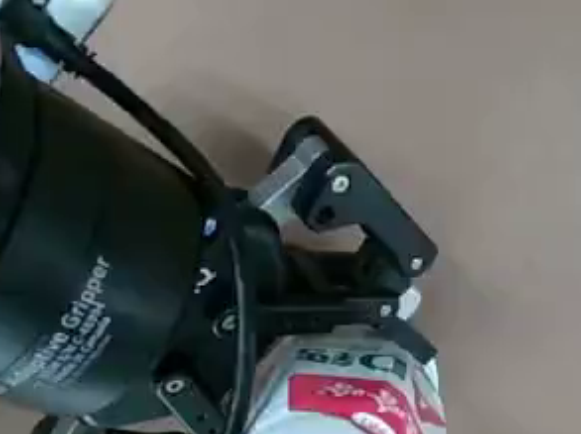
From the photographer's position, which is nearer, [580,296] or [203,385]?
[203,385]

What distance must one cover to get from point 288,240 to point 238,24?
12.7 centimetres

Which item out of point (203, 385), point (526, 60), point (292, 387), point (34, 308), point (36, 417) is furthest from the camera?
point (36, 417)

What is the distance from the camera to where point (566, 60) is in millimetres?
319

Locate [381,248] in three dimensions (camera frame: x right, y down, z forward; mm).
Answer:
(29, 10, 238)

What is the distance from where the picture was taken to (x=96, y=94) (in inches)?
13.36

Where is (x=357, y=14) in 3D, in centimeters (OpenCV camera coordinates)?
(2.9, -8.3, 32.9)

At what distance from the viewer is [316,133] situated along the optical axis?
0.220 meters

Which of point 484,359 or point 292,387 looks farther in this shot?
point 484,359

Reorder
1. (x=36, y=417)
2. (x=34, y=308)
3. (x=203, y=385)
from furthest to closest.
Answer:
(x=36, y=417) > (x=203, y=385) > (x=34, y=308)

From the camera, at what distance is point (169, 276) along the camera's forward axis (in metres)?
0.183

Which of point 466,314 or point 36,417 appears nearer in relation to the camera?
point 466,314

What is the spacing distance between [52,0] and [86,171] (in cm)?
8.2

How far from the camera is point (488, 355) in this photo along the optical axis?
1.071 ft

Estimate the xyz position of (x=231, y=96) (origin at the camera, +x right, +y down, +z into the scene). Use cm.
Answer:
(-2.4, -5.0, 33.5)

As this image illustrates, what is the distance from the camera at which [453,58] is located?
0.325m

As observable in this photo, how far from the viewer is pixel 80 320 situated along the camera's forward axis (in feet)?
0.552

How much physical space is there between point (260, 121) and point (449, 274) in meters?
0.103

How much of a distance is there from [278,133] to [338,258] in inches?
3.81

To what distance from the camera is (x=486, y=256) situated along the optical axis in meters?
0.325

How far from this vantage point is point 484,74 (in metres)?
0.323

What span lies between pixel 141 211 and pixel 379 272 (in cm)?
9.3

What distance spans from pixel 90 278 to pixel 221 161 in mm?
174
